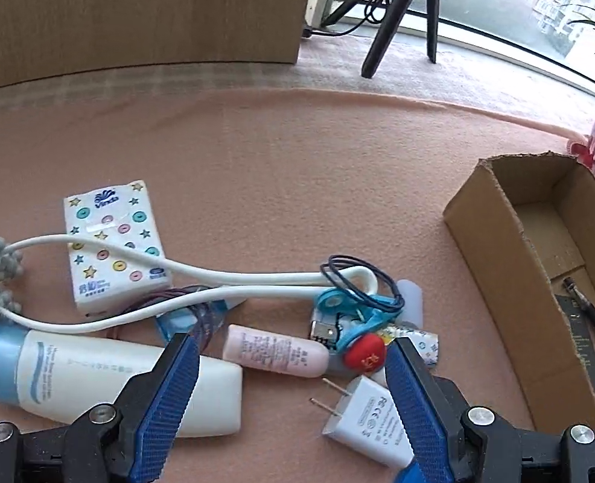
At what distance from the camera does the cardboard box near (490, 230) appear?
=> 9.2 inches
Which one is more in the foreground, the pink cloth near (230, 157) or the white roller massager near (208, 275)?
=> the white roller massager
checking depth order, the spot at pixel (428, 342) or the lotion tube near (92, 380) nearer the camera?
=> the lotion tube near (92, 380)
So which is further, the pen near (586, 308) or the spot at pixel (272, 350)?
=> the pen near (586, 308)
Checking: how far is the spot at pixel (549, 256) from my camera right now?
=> 11.1 inches
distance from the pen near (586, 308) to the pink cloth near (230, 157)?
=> 13.1 inches
